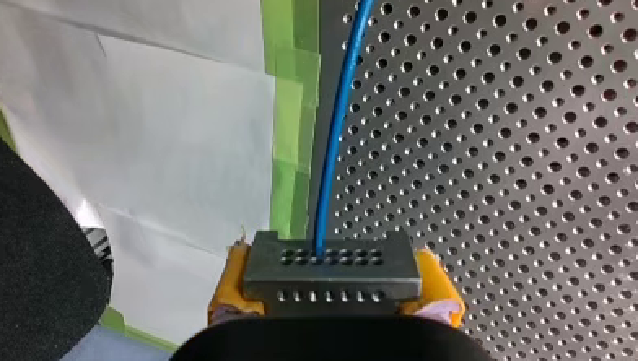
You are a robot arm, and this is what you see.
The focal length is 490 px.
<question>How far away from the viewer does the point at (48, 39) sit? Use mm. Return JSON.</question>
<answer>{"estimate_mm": 522}</answer>
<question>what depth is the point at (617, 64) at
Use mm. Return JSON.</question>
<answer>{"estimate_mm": 326}</answer>
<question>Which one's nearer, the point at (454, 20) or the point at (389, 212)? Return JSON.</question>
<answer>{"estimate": "point at (454, 20)"}</answer>
